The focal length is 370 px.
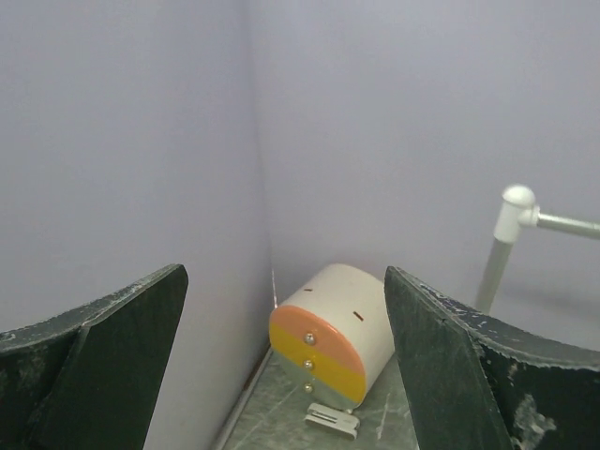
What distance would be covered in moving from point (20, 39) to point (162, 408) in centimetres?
49.1

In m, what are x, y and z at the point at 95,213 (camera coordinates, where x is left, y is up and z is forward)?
(0.214, 0.015, 0.382)

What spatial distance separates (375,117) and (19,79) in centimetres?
49.8

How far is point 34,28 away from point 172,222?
10.28 inches

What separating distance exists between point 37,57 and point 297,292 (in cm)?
55.3

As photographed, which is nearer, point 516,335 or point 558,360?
point 558,360

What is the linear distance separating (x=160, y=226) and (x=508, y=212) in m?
0.418

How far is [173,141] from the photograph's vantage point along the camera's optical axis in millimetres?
484

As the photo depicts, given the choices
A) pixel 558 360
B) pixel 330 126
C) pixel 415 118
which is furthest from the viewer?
pixel 330 126

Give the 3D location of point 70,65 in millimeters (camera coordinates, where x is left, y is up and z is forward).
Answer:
(210, 149, 333)

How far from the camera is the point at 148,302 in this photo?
119 millimetres

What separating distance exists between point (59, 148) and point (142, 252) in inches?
6.41

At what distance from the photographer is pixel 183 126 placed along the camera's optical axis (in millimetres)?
498

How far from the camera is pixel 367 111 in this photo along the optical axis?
0.631 m

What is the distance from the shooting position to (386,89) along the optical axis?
60.4cm

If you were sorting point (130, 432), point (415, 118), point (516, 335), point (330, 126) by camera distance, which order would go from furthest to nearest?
point (330, 126), point (415, 118), point (130, 432), point (516, 335)

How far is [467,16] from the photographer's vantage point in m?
0.519

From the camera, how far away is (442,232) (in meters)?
0.704

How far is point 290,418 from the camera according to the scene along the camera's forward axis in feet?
2.484

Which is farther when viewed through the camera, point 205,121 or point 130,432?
point 205,121

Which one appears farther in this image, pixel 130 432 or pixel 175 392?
pixel 175 392

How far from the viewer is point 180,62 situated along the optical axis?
47.4 cm

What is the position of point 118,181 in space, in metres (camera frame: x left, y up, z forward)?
(0.201, 0.051, 0.406)
